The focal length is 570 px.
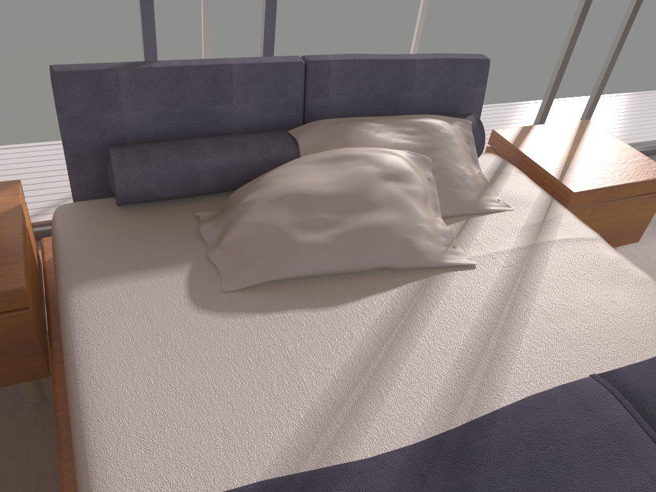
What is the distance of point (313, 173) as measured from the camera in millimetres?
1827

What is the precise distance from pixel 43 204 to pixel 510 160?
2173 mm

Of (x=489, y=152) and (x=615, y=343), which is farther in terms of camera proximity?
(x=489, y=152)

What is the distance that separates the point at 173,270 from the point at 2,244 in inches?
20.1

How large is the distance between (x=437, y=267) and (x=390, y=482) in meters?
0.79

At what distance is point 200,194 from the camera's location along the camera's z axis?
1.94 metres

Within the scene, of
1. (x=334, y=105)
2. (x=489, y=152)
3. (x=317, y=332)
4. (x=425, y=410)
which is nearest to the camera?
(x=425, y=410)

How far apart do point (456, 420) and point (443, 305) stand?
40 centimetres

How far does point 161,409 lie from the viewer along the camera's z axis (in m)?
1.30

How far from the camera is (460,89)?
237 centimetres

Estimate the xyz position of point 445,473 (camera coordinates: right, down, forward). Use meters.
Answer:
(0.26, 0.50, 1.24)

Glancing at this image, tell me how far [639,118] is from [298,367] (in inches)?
158

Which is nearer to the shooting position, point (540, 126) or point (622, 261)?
point (622, 261)

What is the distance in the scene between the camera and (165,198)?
1888 millimetres

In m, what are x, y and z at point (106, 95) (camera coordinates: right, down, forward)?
(-0.71, -0.48, 1.81)

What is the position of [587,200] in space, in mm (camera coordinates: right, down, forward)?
(1090, -193, 2389)

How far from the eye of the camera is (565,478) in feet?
4.11

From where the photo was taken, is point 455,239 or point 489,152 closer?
point 455,239

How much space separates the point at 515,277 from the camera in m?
1.83

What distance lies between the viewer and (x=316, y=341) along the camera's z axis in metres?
1.52

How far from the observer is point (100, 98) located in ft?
5.93

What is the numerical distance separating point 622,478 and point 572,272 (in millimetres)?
775

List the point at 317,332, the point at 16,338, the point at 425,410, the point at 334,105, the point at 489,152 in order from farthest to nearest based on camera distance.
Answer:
the point at 489,152 > the point at 334,105 > the point at 16,338 > the point at 317,332 > the point at 425,410
